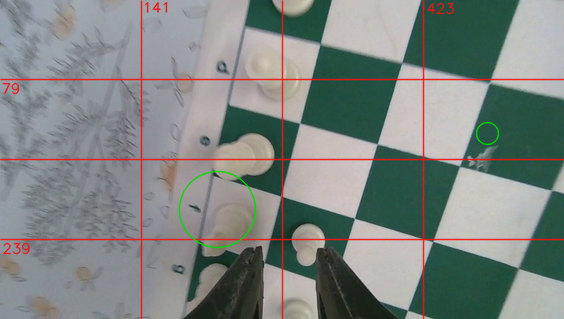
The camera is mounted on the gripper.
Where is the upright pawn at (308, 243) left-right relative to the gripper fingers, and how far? 0.4 inches to the right
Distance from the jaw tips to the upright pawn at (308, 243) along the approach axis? 1.4 inches
